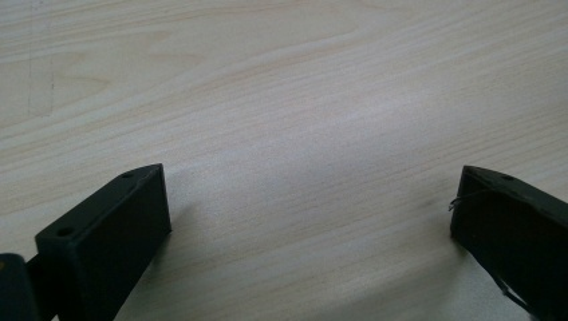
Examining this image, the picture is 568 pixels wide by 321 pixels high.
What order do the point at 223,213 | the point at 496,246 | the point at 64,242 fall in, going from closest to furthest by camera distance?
the point at 64,242
the point at 496,246
the point at 223,213

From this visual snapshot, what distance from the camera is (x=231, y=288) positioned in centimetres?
10.1

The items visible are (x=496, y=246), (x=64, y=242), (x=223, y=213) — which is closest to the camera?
(x=64, y=242)

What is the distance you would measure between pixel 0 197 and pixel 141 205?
0.09 meters

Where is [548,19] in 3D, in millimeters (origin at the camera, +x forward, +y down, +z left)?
(153, -75, -140)

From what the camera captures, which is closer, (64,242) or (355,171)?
(64,242)

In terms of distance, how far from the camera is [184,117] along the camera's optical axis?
130 mm

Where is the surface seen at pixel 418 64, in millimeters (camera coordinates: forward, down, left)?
(140, -47, -65)

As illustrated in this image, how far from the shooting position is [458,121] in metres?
0.13

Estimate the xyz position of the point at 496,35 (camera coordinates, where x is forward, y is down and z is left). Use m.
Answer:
(0.149, -0.065, -0.109)

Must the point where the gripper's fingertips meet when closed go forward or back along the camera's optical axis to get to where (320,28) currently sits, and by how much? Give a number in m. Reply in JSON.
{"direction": "forward", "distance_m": 0.037}

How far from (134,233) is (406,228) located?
0.299 ft

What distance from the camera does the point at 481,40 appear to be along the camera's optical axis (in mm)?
147

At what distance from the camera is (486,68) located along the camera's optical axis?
139mm

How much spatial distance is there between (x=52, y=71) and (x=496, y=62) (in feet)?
0.72

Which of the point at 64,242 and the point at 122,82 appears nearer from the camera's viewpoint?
the point at 64,242

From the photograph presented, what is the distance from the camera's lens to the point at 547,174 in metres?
0.12

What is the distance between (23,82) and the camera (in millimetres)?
141

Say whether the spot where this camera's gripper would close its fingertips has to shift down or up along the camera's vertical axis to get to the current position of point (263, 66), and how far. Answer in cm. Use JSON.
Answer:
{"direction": "up", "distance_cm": 5.3}

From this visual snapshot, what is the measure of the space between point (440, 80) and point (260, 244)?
0.363 ft

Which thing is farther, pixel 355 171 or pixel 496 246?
pixel 355 171

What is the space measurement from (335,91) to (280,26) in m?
0.05

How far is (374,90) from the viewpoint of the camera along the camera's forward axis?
13.4 centimetres

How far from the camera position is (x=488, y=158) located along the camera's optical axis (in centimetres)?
11.9

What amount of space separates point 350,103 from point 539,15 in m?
0.12

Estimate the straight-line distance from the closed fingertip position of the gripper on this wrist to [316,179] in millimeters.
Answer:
5

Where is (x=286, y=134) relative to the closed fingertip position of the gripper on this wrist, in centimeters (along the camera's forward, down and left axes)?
(1.3, -1.9, 0.9)
